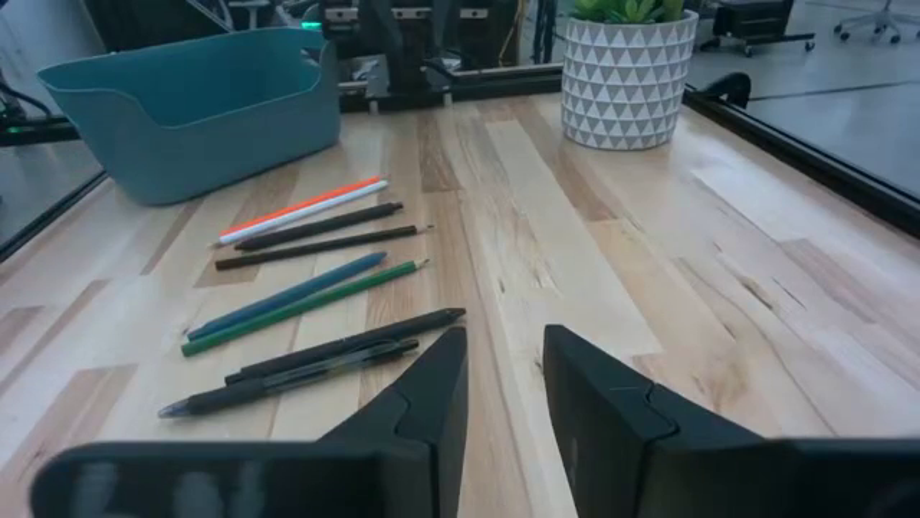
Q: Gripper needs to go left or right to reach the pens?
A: left
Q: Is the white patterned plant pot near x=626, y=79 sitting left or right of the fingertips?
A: right
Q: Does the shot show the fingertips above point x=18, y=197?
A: no
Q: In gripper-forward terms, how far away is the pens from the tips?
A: 13.7 centimetres
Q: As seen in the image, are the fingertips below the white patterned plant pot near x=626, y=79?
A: yes
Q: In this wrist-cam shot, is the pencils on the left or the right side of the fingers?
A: left
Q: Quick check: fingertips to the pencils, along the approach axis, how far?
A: 32.1 centimetres
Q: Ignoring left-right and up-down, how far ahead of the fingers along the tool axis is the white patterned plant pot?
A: 40.3 centimetres
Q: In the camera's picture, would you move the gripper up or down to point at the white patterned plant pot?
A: up
